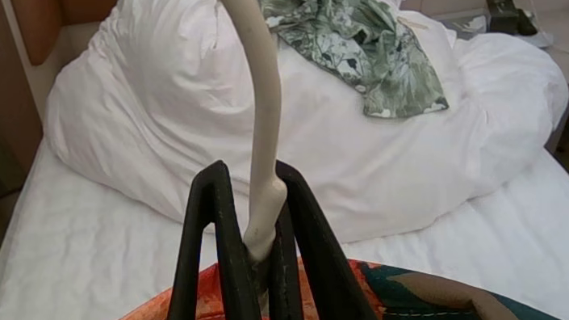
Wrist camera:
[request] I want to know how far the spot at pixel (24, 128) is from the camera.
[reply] about 1.90 m
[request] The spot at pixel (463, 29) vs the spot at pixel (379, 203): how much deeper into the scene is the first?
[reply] about 0.95 m
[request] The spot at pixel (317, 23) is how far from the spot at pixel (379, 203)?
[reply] about 0.34 m
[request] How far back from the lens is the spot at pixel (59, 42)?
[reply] about 1.56 m
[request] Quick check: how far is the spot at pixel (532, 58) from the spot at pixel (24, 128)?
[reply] about 1.66 m
